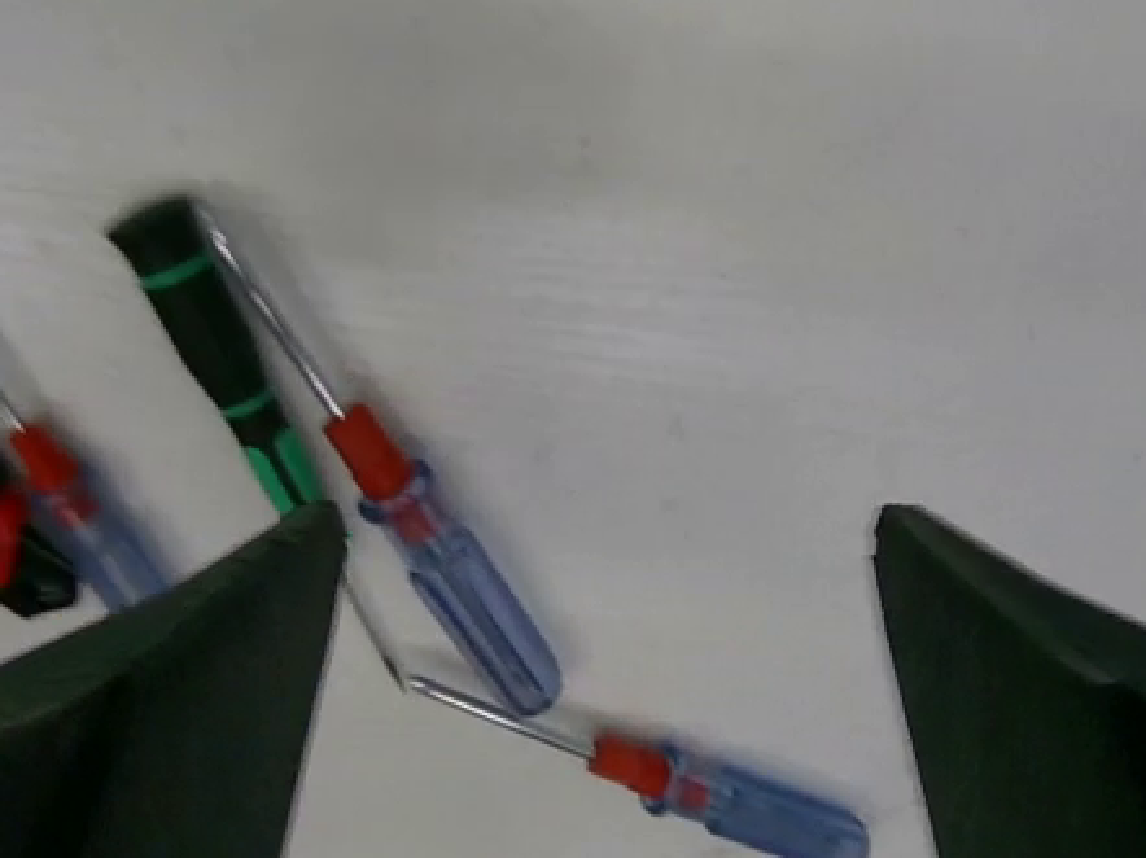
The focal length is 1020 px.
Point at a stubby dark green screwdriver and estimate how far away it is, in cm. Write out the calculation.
Position in the image: (162, 242)
Opposite edges: (193, 374), (253, 338)
Apparent size = sqrt((253 - 193)**2 + (374 - 338)**2) = 70 px
True size ~ 1.5 cm
Distance from the camera = focal length * true size / apparent size = 1020 * 1.5 / 70 = 21.9 cm
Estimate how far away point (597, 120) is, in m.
0.23
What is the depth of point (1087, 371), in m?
0.28
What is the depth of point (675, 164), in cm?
24.1
